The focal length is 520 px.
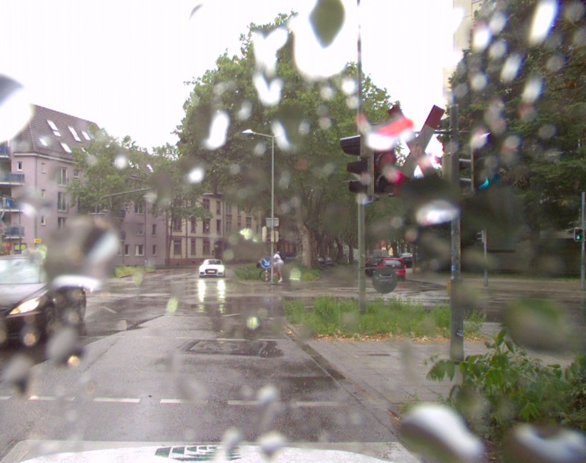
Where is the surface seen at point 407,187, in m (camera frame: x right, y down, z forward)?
(1.44, -0.57, 7.49)

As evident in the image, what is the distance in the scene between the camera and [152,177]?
63977 mm

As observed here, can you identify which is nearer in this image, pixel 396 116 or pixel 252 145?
pixel 396 116

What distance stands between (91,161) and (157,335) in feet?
160

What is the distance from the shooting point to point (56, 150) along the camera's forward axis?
52450 mm

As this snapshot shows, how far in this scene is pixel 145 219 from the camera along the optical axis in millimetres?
66613

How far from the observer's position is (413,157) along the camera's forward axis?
7.54 metres

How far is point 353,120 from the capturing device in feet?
24.9

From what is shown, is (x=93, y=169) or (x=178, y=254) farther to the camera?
(x=178, y=254)

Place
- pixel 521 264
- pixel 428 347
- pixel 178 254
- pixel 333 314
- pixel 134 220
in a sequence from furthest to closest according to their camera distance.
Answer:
pixel 178 254
pixel 134 220
pixel 333 314
pixel 428 347
pixel 521 264

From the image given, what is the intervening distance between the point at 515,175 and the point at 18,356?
7.71 metres

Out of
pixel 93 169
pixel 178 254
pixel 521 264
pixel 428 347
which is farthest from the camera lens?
pixel 178 254

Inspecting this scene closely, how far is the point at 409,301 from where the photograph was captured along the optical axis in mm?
12015

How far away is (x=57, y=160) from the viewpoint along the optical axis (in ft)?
171

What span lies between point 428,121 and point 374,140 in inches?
31.2

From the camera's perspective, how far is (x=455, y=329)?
10.2 m

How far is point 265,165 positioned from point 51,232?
2729cm

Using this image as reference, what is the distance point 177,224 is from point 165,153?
41.3ft

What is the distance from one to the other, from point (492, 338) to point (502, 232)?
3.15 meters

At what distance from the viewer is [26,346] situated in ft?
25.3

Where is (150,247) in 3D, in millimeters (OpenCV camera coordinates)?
(-19620, 2154, 67529)

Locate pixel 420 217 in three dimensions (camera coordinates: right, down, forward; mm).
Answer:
(9396, -1038, 43361)

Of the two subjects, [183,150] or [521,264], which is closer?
[521,264]
